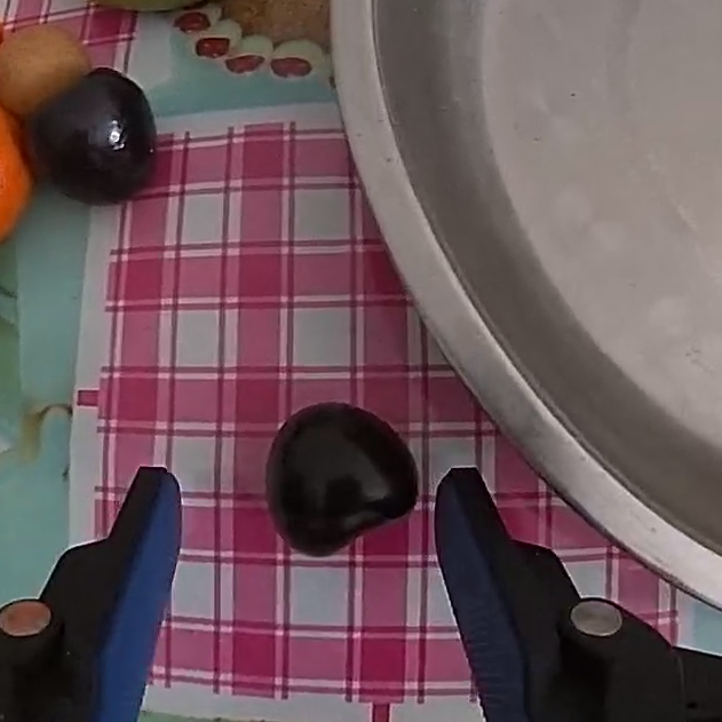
Sweeping sideways from the photo's centre, which direction gets you to the edge without ever passing the brown fruit near column 38, row 70, right or left?
Right.

Shove the brown fruit near column 38, row 70 away from the dark plum near column 338, row 494: does it go left or right in this picture?
Left.

